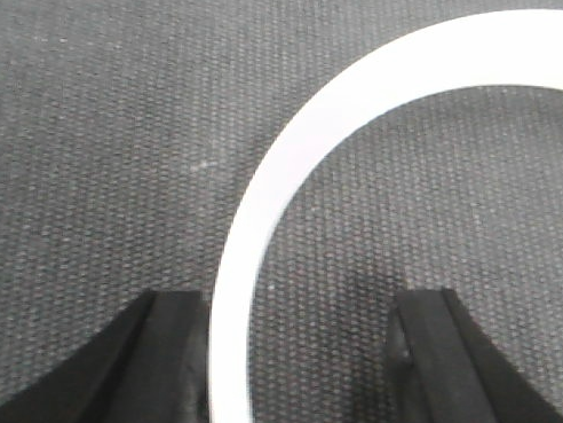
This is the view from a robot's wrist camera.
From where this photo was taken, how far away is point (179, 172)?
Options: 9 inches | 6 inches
6 inches
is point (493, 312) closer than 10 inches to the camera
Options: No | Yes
Yes
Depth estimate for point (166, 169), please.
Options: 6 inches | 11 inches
6 inches
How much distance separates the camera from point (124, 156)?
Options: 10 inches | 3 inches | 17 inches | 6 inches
6 inches
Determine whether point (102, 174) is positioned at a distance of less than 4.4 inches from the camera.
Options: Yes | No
No
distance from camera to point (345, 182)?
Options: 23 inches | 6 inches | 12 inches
6 inches
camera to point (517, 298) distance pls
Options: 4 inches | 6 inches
6 inches
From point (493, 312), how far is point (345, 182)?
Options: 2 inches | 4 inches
2 inches
